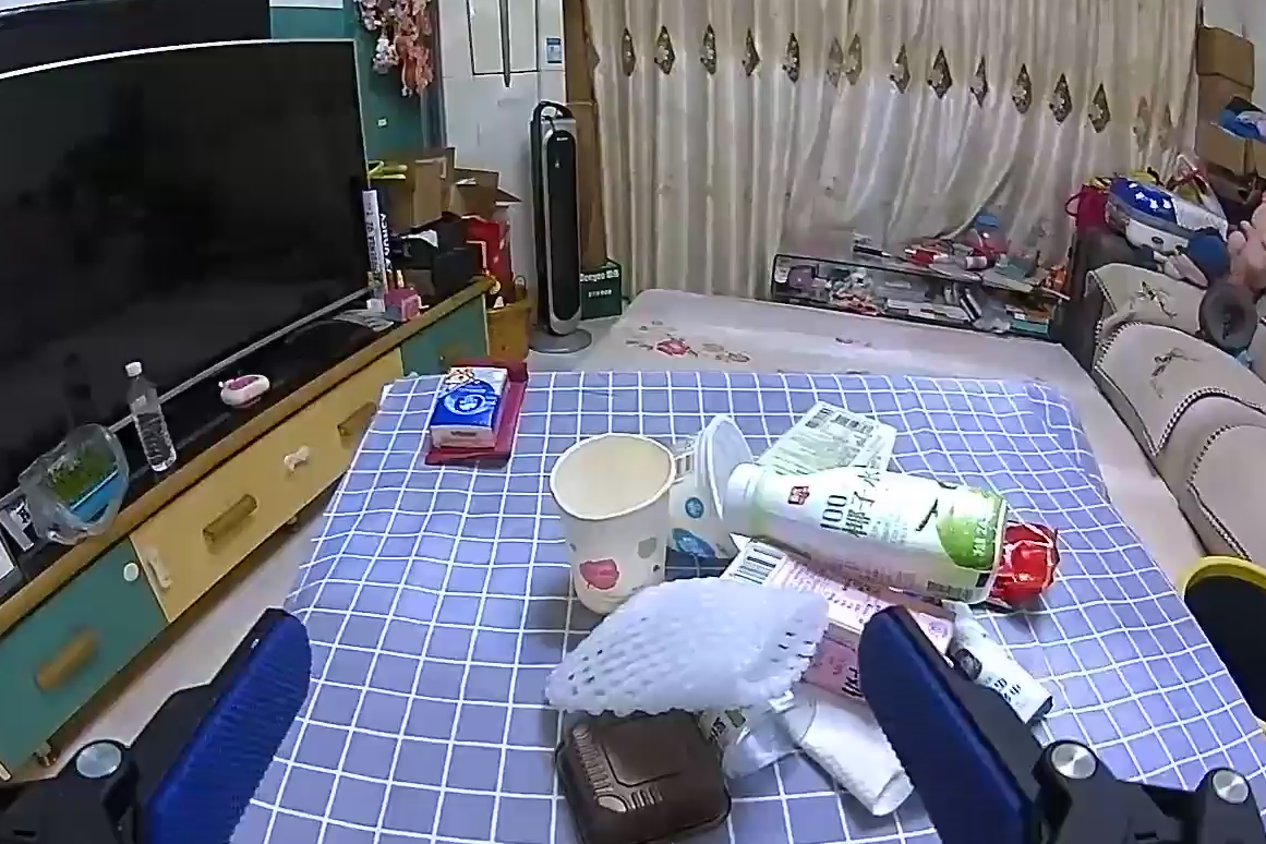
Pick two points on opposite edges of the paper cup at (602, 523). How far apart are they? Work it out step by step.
Physical span ≈ 5.3 cm
Edges: (566, 532), (668, 509)
Span in the image = √((668 - 566)² + (532 - 509)²) = 105 px
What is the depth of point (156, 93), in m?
1.172
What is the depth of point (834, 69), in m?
2.348
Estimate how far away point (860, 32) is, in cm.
222.4
